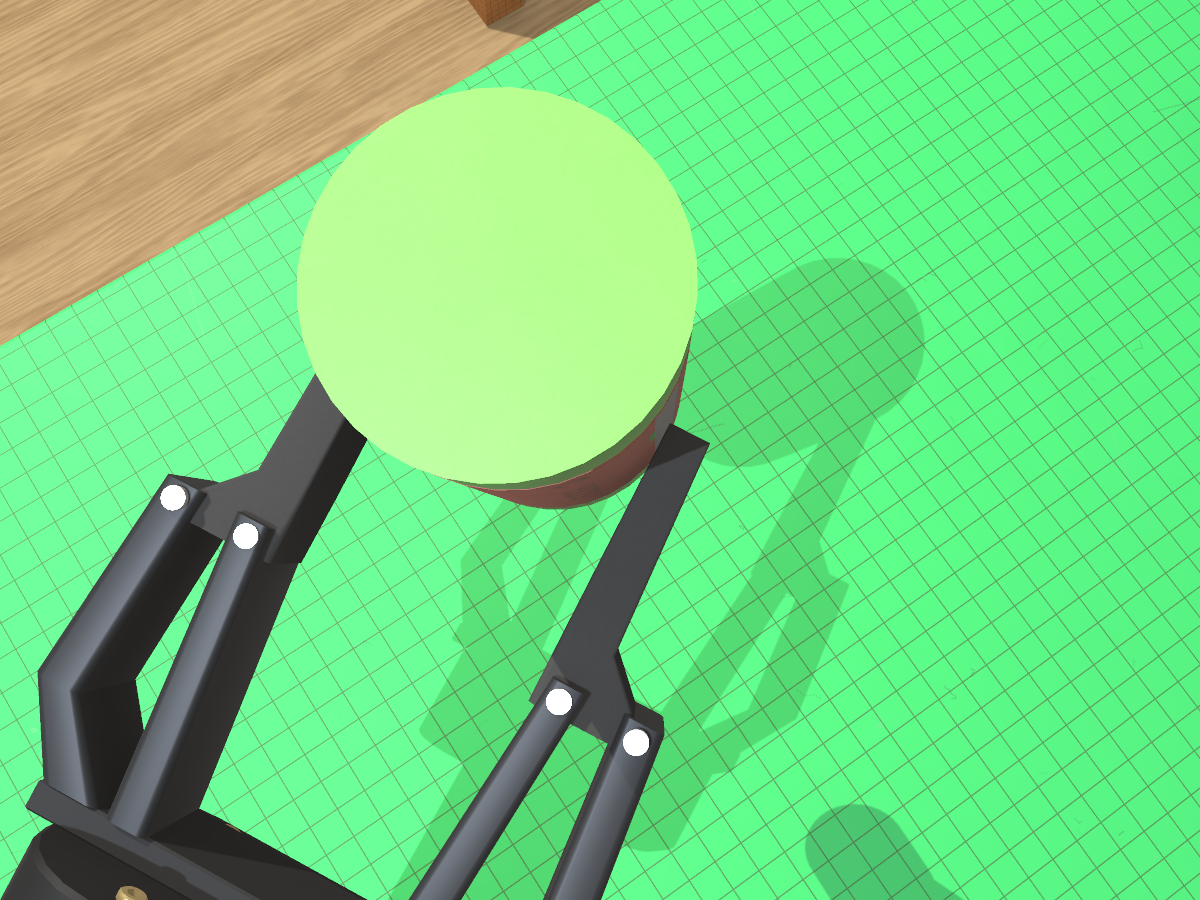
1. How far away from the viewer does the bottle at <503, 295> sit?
0.152 m
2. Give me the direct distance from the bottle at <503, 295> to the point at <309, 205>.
0.328 m
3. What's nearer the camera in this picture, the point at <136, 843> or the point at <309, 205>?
The point at <136, 843>
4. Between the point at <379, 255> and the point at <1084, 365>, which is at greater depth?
The point at <1084, 365>
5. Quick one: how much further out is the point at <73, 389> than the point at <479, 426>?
0.284 m
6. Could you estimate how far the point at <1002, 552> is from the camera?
0.433 m
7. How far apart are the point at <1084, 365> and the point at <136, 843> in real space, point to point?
0.377 m
